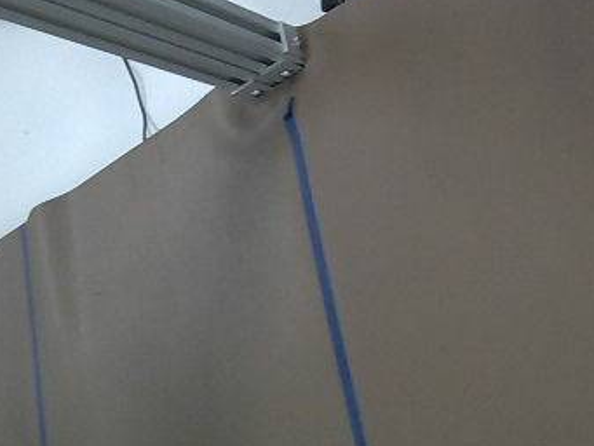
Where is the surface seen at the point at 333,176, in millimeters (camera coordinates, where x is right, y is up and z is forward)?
(27, 33, 581)

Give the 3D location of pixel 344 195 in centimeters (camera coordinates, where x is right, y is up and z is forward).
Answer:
(3.4, 1.9, 57.2)

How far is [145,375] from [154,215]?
0.459ft

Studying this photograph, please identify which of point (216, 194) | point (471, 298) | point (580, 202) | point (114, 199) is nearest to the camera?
point (580, 202)

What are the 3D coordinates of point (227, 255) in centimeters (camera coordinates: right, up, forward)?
(-5.6, -2.6, 65.2)

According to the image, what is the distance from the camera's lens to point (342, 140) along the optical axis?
0.58 metres

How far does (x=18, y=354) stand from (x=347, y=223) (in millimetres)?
459

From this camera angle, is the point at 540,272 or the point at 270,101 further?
the point at 270,101

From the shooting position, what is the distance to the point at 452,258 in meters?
0.51

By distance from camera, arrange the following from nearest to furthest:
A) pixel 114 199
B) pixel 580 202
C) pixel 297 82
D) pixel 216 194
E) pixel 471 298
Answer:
pixel 580 202, pixel 471 298, pixel 297 82, pixel 216 194, pixel 114 199

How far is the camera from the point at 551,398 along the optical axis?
1.472ft

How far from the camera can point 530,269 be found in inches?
18.35

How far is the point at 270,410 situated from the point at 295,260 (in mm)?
113

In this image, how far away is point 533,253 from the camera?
46.6cm

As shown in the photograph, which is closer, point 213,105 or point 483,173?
point 483,173

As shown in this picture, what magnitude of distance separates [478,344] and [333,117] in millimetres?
200

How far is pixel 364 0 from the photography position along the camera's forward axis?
57.4cm

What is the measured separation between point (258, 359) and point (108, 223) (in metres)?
0.24

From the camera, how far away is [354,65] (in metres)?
0.58

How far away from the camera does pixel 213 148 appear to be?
67.6cm

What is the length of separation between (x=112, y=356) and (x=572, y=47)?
48.8 centimetres

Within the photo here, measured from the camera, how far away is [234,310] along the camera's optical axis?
25.14 inches

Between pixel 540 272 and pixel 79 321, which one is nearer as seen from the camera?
pixel 540 272
